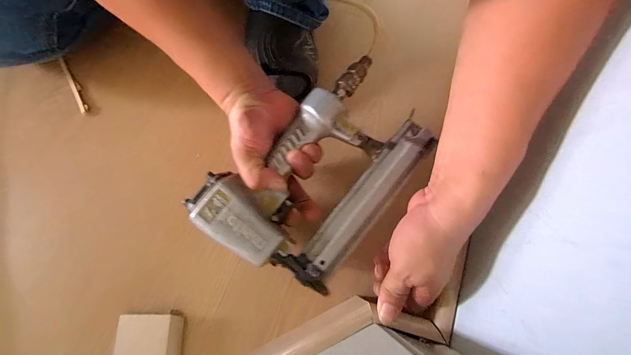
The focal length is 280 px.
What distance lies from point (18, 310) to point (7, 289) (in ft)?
0.09

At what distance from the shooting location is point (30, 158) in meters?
0.37

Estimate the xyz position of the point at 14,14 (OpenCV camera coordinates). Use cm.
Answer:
(-36.5, -19.8, 34.4)

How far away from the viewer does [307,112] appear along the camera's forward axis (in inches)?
11.84

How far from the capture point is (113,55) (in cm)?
41.8

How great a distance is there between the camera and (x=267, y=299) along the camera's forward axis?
0.33m

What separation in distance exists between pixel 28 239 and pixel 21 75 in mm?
248

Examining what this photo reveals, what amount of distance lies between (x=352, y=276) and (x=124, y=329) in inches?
10.28

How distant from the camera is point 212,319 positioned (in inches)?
12.49

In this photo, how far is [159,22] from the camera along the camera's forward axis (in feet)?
0.87

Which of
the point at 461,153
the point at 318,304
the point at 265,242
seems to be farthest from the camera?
the point at 318,304

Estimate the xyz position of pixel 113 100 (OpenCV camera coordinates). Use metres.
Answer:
(-0.298, -0.113, 0.417)

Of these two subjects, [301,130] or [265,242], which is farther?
[301,130]

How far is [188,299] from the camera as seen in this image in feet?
1.08

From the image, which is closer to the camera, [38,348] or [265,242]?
[265,242]

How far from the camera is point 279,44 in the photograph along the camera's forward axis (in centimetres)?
37.7

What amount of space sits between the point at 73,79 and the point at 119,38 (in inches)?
3.49

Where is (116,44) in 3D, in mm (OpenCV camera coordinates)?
(-296, -197, 421)

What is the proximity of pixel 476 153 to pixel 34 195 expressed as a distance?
1.662ft

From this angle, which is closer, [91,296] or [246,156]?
[246,156]

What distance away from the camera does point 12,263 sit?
0.33 meters

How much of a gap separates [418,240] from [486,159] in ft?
0.26

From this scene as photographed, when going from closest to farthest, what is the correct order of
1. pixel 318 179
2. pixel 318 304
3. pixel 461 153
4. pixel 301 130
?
pixel 461 153 → pixel 301 130 → pixel 318 304 → pixel 318 179
